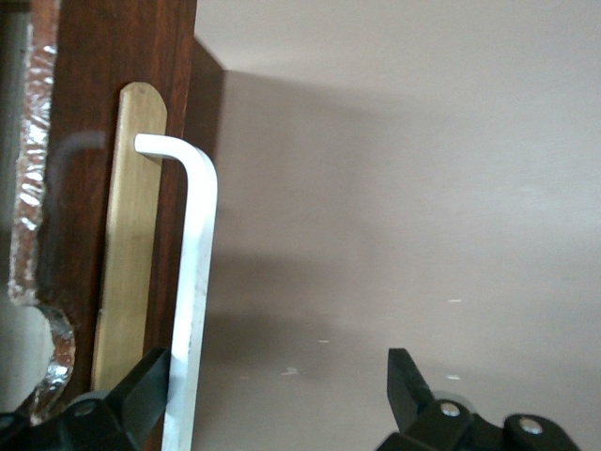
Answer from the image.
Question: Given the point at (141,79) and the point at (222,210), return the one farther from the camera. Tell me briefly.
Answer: The point at (222,210) sits farther back.

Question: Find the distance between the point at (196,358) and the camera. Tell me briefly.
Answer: Looks like 14.3cm.

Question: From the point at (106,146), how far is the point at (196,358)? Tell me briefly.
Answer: Close to 8.8cm.

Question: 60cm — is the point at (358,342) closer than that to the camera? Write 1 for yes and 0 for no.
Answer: 1

